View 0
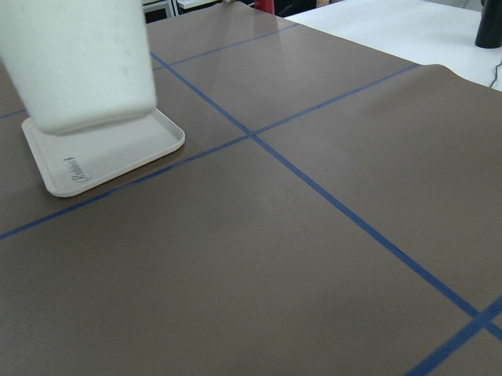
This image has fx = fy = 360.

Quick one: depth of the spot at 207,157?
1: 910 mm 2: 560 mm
2: 560 mm
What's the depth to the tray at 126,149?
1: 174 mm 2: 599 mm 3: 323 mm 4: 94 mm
2: 599 mm
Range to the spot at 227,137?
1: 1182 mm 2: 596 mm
2: 596 mm
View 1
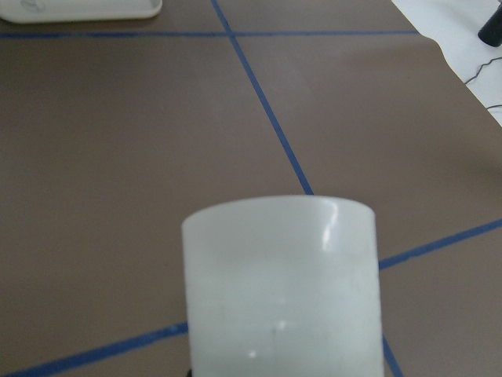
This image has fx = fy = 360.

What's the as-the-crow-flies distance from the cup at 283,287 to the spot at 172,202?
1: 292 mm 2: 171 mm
1: 292 mm
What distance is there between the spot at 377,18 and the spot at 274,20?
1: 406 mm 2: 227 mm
2: 227 mm
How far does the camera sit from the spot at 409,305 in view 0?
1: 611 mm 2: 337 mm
2: 337 mm
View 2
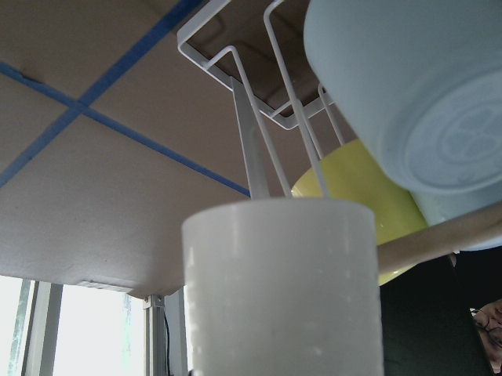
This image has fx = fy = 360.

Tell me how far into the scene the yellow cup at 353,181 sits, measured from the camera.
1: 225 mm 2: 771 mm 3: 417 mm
1: 225 mm
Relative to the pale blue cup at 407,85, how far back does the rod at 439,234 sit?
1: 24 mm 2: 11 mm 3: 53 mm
3: 53 mm
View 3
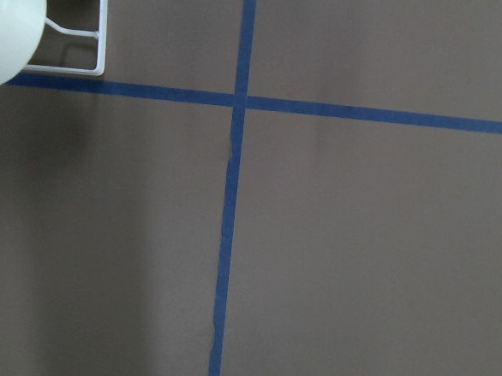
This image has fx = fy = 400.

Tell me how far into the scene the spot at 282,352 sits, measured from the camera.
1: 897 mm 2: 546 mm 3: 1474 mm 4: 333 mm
4: 333 mm
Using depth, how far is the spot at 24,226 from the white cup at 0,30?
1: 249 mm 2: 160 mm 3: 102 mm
2: 160 mm
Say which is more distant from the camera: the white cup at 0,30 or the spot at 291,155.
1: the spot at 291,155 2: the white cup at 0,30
1: the spot at 291,155
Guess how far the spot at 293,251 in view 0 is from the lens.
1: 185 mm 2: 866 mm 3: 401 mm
3: 401 mm
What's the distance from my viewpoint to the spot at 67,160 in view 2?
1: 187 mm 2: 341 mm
2: 341 mm
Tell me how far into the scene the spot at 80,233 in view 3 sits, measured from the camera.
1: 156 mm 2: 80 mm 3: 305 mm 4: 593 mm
3: 305 mm
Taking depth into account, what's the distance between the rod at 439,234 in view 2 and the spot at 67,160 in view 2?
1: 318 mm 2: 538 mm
1: 318 mm
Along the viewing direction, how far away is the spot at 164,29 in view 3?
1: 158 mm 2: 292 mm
2: 292 mm
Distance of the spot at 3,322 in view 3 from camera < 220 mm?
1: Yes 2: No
2: No
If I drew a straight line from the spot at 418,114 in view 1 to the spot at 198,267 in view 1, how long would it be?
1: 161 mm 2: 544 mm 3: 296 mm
2: 544 mm
